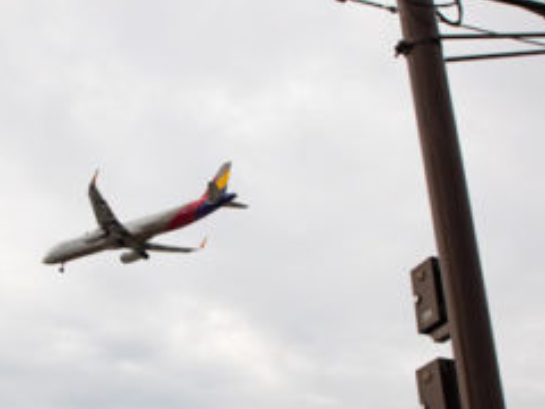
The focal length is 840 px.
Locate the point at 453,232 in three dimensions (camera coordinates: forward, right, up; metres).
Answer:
(5.11, 1.08, -0.18)

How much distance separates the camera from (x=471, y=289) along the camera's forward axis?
4896 mm

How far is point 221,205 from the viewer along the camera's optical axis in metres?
36.3

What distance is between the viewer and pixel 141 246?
1450 inches

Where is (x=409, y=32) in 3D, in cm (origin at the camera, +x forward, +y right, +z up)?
(570, 89, 111)

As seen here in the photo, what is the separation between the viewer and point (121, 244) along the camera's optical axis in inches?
1441

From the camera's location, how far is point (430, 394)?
507 centimetres

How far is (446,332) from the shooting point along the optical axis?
513cm

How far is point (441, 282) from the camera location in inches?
206

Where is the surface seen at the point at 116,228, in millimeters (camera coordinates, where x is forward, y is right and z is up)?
(35813, -6725, -1075)

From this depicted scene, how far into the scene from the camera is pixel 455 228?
16.8 feet

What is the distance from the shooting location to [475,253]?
504 cm
